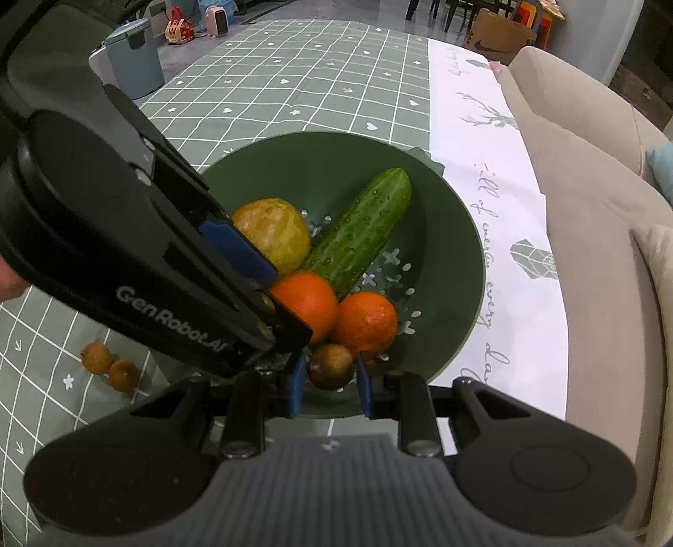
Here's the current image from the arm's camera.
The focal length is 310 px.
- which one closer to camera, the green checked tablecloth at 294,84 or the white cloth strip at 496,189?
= white cloth strip
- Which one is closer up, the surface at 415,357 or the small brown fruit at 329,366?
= small brown fruit at 329,366
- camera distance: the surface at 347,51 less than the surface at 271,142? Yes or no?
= No.
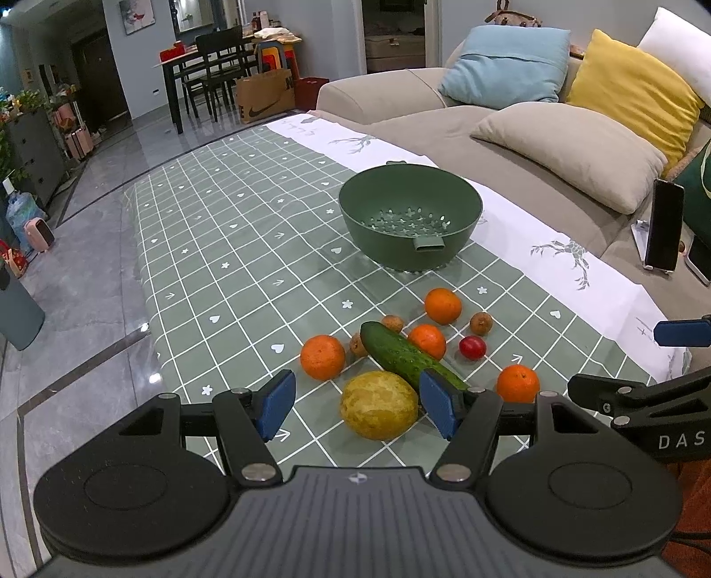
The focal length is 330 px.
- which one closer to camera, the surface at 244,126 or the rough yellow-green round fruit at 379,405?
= rough yellow-green round fruit at 379,405
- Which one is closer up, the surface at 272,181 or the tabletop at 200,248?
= tabletop at 200,248
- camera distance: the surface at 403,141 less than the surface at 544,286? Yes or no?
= No.
